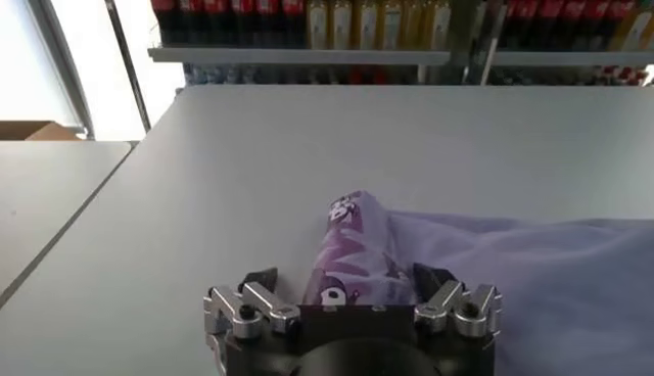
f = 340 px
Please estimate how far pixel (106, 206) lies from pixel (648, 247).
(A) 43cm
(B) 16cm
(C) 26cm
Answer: A
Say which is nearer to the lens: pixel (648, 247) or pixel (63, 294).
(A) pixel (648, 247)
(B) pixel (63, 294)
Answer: B
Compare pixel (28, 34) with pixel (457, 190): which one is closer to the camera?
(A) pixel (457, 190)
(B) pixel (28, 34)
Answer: A
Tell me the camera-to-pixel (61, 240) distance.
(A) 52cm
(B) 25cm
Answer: B
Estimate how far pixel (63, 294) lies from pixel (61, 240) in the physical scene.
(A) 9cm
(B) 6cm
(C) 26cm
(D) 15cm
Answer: B
